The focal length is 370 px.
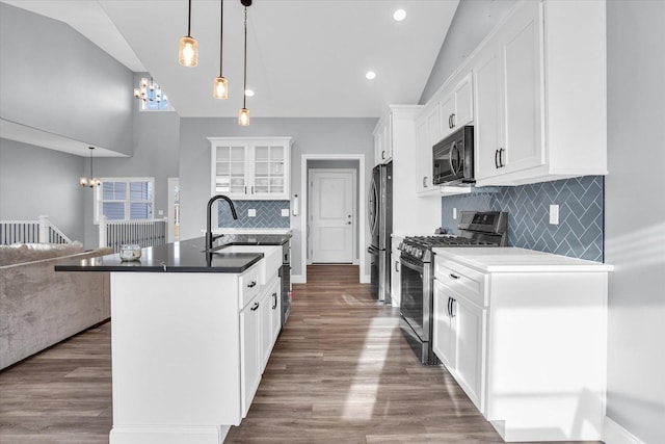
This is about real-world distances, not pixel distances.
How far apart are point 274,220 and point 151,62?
2.86m

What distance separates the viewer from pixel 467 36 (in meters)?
3.84

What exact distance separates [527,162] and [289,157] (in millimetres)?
4255

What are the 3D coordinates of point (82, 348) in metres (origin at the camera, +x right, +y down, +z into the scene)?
(-2.12, 1.08, 3.12)

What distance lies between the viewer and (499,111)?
7.52ft

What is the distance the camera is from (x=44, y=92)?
672 cm

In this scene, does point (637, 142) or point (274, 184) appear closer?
point (637, 142)

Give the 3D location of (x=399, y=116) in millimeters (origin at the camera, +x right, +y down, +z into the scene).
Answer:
(820, -1284, 4496)

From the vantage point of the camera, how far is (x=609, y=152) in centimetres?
186

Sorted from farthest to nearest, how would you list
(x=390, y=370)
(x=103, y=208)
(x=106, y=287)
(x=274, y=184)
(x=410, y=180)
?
(x=103, y=208)
(x=274, y=184)
(x=410, y=180)
(x=106, y=287)
(x=390, y=370)

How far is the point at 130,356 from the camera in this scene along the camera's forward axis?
71.7 inches

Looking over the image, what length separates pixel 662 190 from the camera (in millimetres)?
1578

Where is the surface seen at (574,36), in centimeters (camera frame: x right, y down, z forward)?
(121, -93, 185)

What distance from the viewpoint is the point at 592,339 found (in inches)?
73.4

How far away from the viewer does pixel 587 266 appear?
72.4 inches

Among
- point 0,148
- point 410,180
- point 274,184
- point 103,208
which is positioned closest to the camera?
point 410,180

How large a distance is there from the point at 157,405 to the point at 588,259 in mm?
2384

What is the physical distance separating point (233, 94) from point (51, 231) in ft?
14.1

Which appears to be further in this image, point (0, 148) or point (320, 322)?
point (0, 148)

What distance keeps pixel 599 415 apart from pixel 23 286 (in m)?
3.89

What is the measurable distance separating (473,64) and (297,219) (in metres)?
4.01

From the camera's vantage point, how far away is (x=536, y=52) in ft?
6.23

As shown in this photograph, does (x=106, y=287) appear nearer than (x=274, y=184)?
Yes
